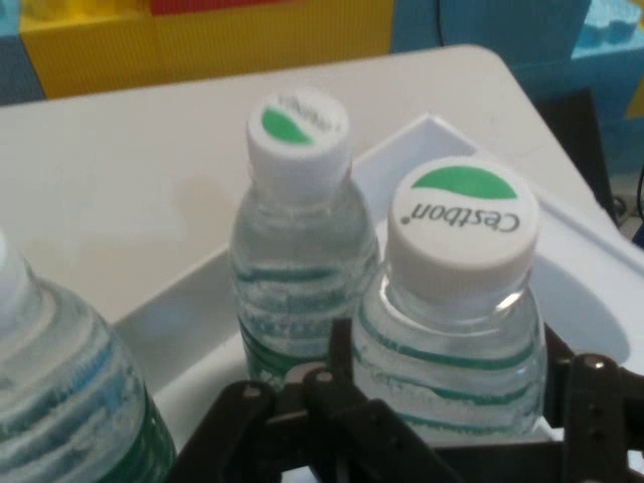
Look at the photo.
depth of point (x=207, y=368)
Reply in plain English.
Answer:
About 0.338 meters.
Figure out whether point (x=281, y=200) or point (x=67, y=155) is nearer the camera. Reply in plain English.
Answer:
Point (x=281, y=200) is closest.
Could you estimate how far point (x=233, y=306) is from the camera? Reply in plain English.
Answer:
Point (x=233, y=306) sits about 0.331 meters away.
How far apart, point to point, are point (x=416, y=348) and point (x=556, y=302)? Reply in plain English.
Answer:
About 0.159 meters, straight-line.
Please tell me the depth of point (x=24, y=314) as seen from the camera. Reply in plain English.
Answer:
The camera is 0.165 meters from point (x=24, y=314).
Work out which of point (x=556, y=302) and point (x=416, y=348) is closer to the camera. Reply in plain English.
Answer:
That would be point (x=416, y=348).
